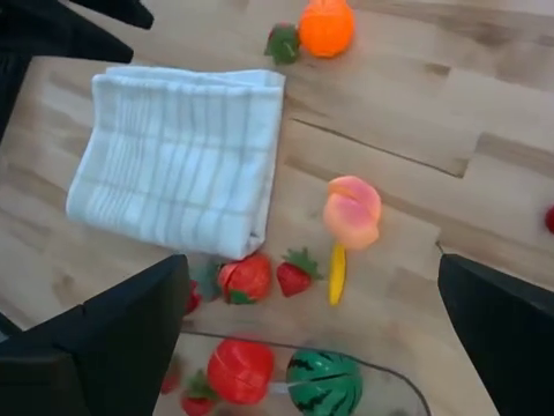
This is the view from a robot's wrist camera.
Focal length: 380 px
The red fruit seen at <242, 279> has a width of 5 centimeters.
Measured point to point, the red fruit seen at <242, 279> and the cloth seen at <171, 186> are 12 centimeters apart.
